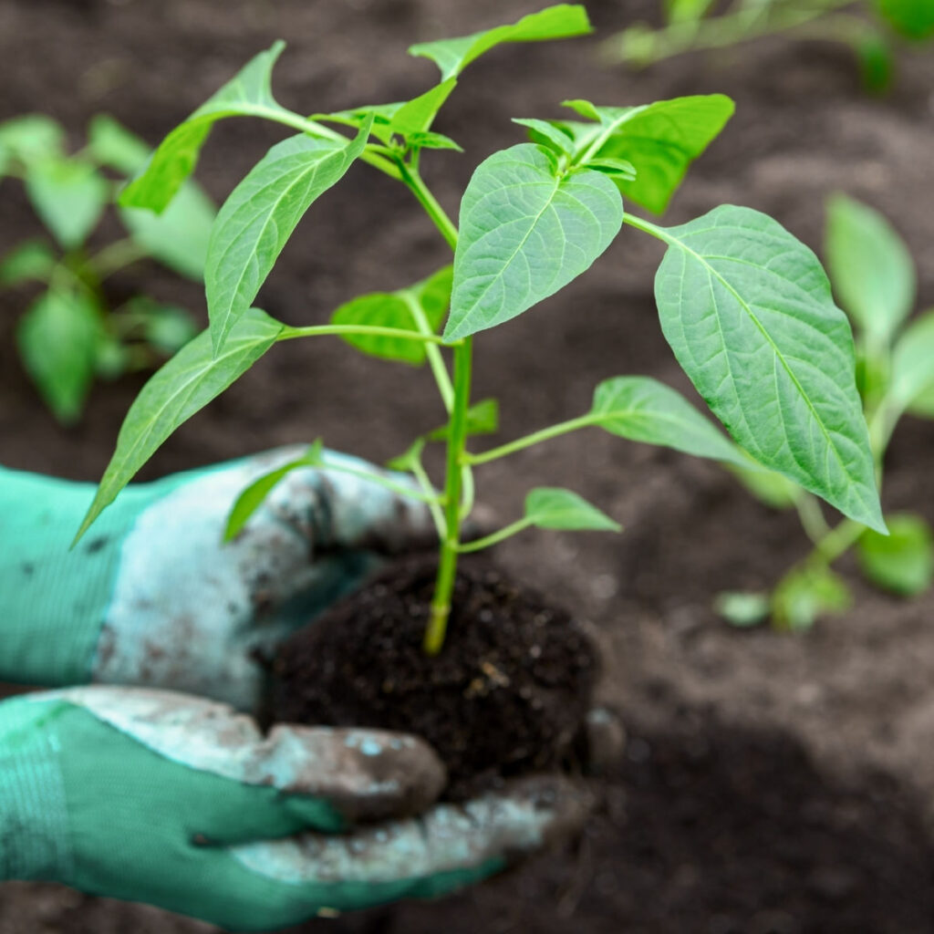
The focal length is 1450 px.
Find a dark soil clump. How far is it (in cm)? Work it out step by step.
Position in the image: (452, 692)
Opposite edges: (278, 653), (589, 690)
Span in pixels = sqrt((589 - 278)**2 + (690 - 653)**2) = 313 px
True span ~ 10.0 cm
Distance = focal length * true span / span in pixels = 1450 * 10.0 / 313 = 46.3 cm
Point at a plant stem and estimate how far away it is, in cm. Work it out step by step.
Position in the image: (451, 500)
Opposite edges: (434, 654), (468, 337)
Span in pixels = sqrt((468 - 434)**2 + (654 - 337)**2) = 319 px
True span ~ 9.1 cm
Distance = focal length * true span / span in pixels = 1450 * 9.1 / 319 = 41.4 cm
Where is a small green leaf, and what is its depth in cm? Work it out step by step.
Position in the image: (770, 353)
Opposite edges: (697, 219), (879, 530)
Span in pixels = sqrt((879 - 697)**2 + (530 - 219)**2) = 360 px
True span ~ 8.0 cm
Distance = focal length * true span / span in pixels = 1450 * 8.0 / 360 = 32.2 cm
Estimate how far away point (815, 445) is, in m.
0.32
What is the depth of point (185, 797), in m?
0.43
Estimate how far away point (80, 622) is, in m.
0.51
